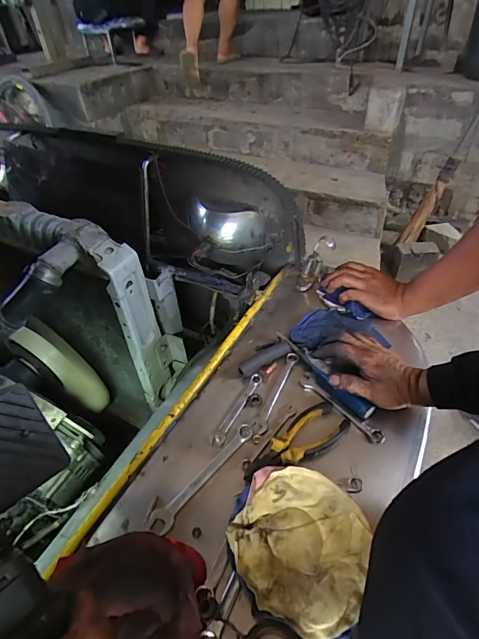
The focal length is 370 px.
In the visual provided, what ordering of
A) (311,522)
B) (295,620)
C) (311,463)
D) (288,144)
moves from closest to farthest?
(295,620), (311,522), (311,463), (288,144)

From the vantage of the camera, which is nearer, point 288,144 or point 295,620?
point 295,620

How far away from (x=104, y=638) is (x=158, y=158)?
72.3 cm

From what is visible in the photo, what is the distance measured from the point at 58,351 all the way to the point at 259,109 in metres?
2.36

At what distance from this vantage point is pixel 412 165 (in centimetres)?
219.2

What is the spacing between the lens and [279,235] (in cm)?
75.9

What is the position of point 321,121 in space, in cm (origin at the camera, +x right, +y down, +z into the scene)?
(49.3, -119.1, 225.2)

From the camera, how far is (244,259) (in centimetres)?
80.8

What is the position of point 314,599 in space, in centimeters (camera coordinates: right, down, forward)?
(7.5, 28.2, 37.7)

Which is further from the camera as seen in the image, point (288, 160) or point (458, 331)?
point (288, 160)

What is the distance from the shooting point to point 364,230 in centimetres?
204.4

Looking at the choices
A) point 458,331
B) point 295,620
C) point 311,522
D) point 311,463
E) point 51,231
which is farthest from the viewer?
point 458,331

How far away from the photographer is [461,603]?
0.647 ft

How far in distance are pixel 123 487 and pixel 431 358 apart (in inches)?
62.60

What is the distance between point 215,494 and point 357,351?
271 mm

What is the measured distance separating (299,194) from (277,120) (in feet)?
2.25

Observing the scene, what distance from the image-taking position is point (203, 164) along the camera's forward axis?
71.8 centimetres

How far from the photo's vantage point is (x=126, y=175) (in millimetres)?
786

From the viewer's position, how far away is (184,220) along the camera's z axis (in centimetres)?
82.4

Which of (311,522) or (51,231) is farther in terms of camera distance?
(51,231)

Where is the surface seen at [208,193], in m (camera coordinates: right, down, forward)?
(-0.063, -0.258, 0.767)

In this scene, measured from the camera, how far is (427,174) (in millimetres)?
2214

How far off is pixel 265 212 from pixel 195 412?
1.330ft
